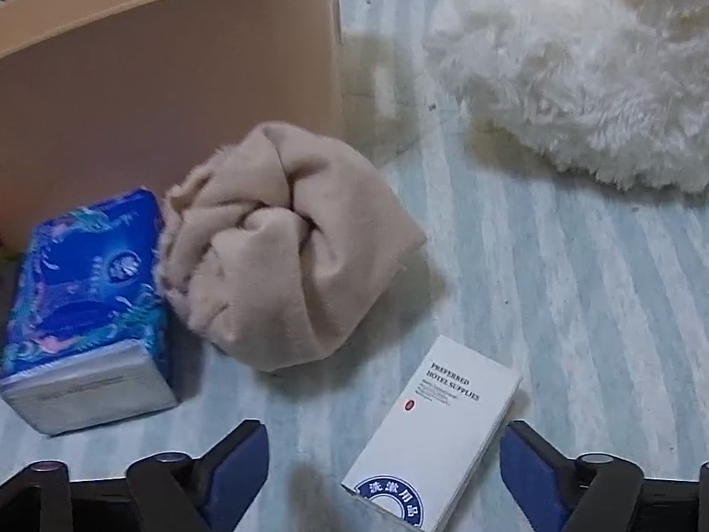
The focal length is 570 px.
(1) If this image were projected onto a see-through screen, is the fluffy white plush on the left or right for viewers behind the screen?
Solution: Left
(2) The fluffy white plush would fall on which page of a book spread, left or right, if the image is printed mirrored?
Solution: Left
